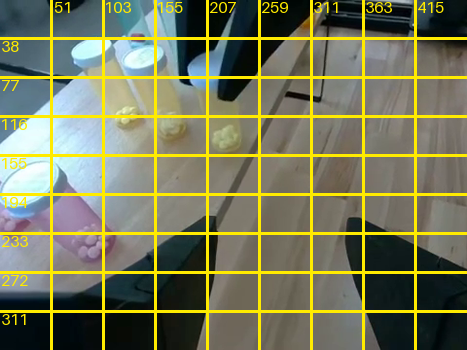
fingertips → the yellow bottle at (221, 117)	115 millimetres
